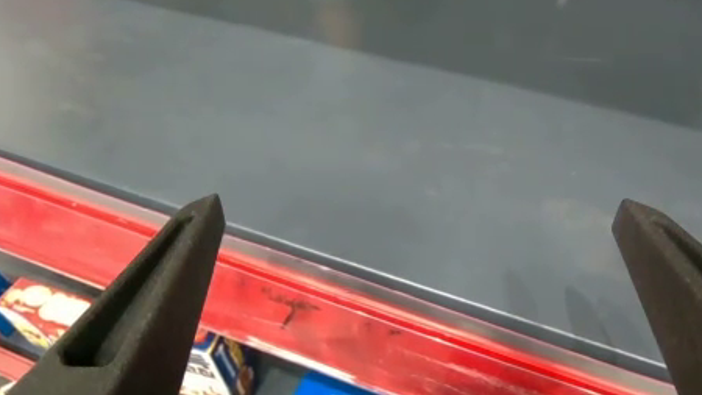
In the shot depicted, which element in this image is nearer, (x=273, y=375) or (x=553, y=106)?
(x=553, y=106)

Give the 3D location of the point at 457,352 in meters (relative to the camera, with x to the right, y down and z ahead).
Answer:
(0.043, 0.062, 0.197)

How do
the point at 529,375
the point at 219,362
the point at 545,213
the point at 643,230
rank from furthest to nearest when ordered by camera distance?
the point at 219,362 → the point at 545,213 → the point at 529,375 → the point at 643,230

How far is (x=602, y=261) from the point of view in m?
0.22

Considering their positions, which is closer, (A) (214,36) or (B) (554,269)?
(B) (554,269)

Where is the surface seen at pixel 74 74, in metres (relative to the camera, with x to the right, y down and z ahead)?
(-0.148, -0.066, 0.285)

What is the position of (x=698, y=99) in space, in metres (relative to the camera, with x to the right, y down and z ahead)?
(0.206, -0.059, 0.288)

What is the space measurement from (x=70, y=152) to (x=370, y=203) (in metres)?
0.14

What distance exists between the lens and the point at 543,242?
223 millimetres

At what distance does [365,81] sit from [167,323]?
22.4 cm

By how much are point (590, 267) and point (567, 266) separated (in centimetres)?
1.0

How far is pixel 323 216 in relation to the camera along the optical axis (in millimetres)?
229

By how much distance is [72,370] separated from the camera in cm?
7.3

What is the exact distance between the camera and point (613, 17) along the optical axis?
1.107ft

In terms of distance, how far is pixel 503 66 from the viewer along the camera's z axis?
0.994ft

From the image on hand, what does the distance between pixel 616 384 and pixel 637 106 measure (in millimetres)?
172

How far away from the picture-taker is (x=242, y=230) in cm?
22.4

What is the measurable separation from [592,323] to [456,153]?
0.10 metres

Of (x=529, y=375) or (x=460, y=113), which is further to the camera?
(x=460, y=113)

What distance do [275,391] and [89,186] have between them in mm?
414

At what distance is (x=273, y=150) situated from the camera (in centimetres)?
25.4

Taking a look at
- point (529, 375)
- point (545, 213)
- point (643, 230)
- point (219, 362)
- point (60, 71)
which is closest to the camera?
point (643, 230)

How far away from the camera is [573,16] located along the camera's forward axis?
336mm
